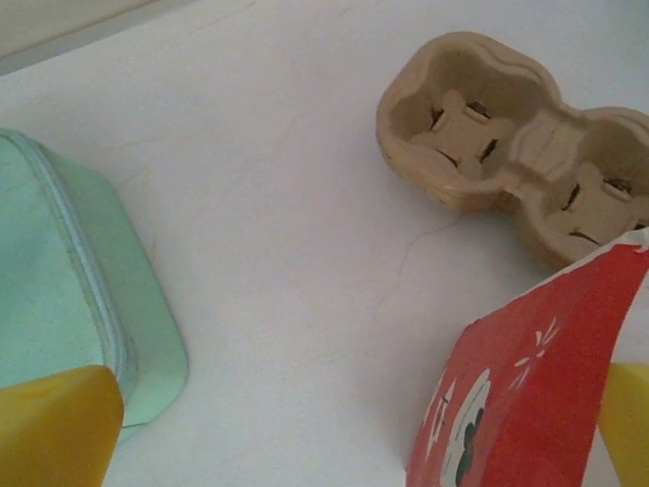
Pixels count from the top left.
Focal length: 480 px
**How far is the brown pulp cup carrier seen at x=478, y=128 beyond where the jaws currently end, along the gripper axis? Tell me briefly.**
That'd be 0.269 m.

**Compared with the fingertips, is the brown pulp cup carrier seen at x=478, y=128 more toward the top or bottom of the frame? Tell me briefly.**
The brown pulp cup carrier seen at x=478, y=128 is nearer the top of the frame than the fingertips.

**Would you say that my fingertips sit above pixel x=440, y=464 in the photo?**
Yes.

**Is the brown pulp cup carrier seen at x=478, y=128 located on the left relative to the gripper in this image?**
no

